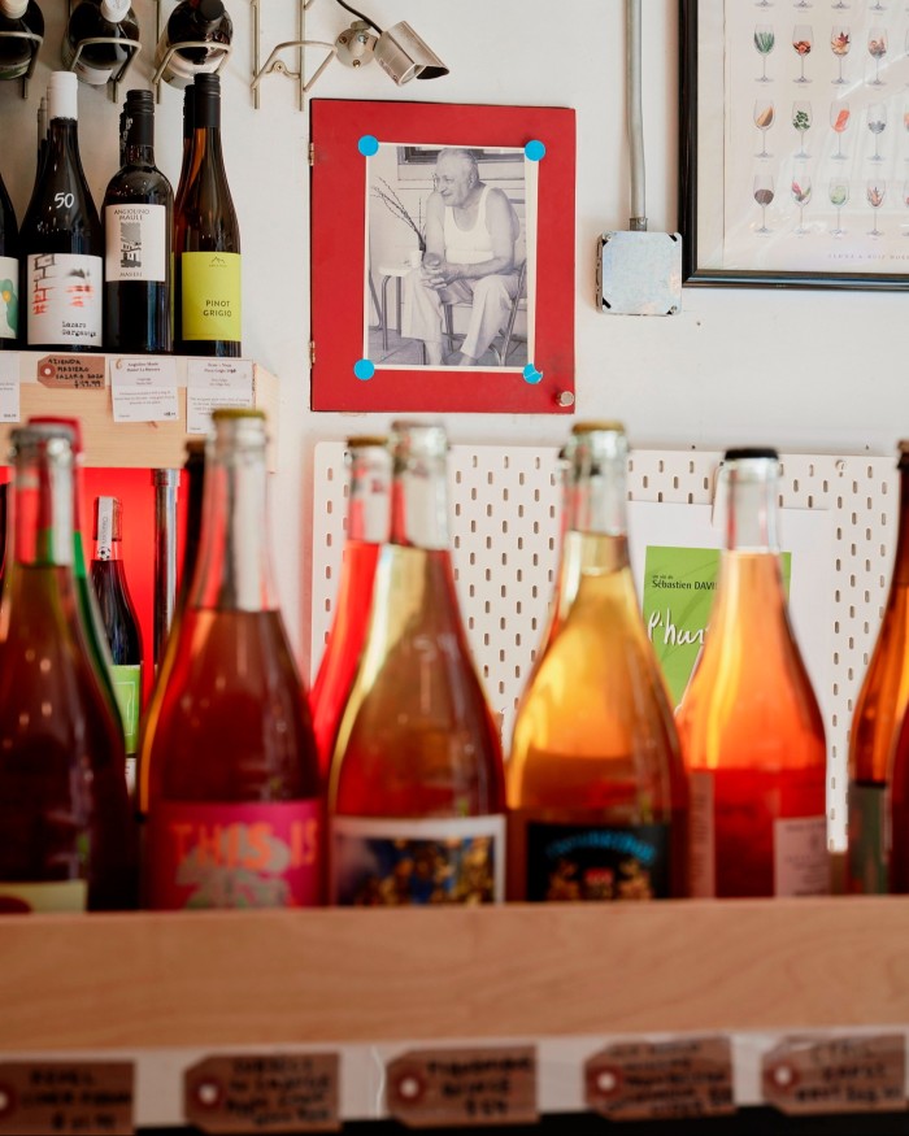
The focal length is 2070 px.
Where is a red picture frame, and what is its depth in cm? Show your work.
Position in the image: (375, 286)
Edge pixels: (427, 104), (448, 410)
Apparent size = √((448 - 427)² + (410 - 104)²) = 307 px
True size ≈ 37.2 cm
Depth = focal length × true size / apparent size = 2070 × 37.2 / 307 = 250.8 cm
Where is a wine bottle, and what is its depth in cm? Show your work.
Position in the image: (234, 713)
Edge pixels: (234, 413), (234, 904)
Apparent size = 904 - 413 = 491 px
True size ≈ 26.6 cm
Depth = focal length × true size / apparent size = 2070 × 26.6 / 491 = 112.1 cm
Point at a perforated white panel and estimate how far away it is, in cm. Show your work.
Position in the image: (530, 552)
Edge pixels: (317, 531), (888, 578)
Apparent size = √((888 - 317)² + (578 - 531)²) = 573 px
True size ≈ 69.0 cm
Depth = focal length × true size / apparent size = 2070 × 69.0 / 573 = 249.3 cm
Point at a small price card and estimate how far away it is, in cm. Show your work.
Position in the image: (464, 1087)
Edge pixels: (387, 1091), (535, 1083)
Apparent size = √((535 - 387)² + (1091 - 1083)²) = 148 px
True size ≈ 7.5 cm
Depth = focal length × true size / apparent size = 2070 × 7.5 / 148 = 104.9 cm
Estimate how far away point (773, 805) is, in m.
1.160
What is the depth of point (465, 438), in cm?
251.8
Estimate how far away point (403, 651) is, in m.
1.163
